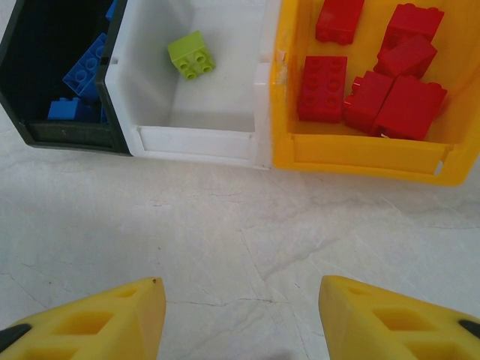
Q: How far off is the studs-up lime brick from whoever took this picture? Tell me briefly.
A: About 25.8 cm from the camera.
Q: Any idea how wide the studs-up lime brick is? Tell me briefly.
A: It's about 3.2 cm across.
Q: Determine the distance from the studs-up lime brick at (190,56) to the black plastic bin at (49,33). Tell me briefly.
A: It comes to 15.1 cm.
